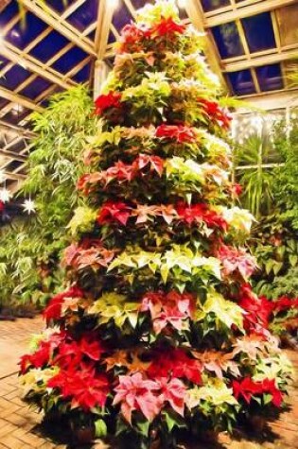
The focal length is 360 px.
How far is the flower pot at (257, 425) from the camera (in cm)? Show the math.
Edge pixels: (257, 414), (257, 433)
Physical size ≈ 10.6 cm
Size in pixels = 433 - 414 = 19 px
Depth = focal length × physical size / size in pixels = 360 × 10.6 / 19 = 200.8 cm
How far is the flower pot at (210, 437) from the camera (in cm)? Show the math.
Edge pixels: (200, 436), (217, 436)
Physical size ≈ 9.6 cm
Size in pixels = 217 - 200 = 17 px
Depth = focal length × physical size / size in pixels = 360 × 9.6 / 17 = 203.3 cm
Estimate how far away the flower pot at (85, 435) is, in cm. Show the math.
Edge pixels: (74, 435), (94, 435)
Physical size ≈ 10.3 cm
Size in pixels = 94 - 74 = 20 px
Depth = focal length × physical size / size in pixels = 360 × 10.3 / 20 = 185.4 cm
